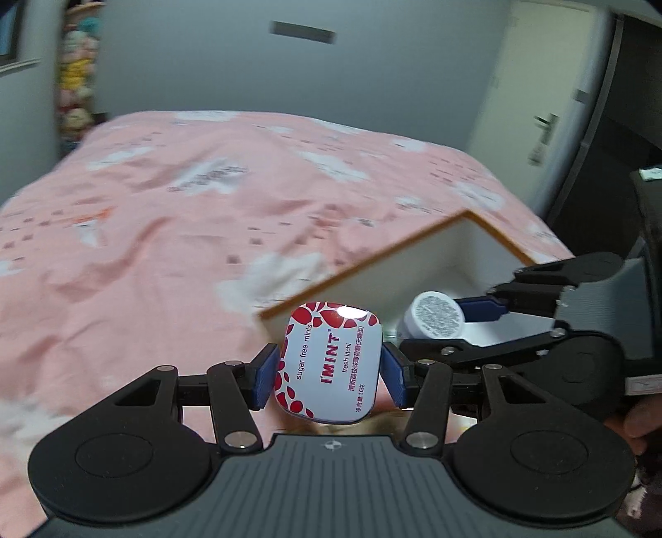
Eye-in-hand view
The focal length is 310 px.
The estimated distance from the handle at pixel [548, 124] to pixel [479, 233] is 2169mm.
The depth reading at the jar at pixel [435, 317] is 184mm.
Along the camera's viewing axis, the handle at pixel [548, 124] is 1659mm out.
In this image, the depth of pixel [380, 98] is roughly 2028mm.
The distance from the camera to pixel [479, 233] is 377mm.
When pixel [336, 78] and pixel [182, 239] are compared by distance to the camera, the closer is pixel [182, 239].
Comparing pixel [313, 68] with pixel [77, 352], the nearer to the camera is pixel [77, 352].
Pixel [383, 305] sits 417mm from the camera.
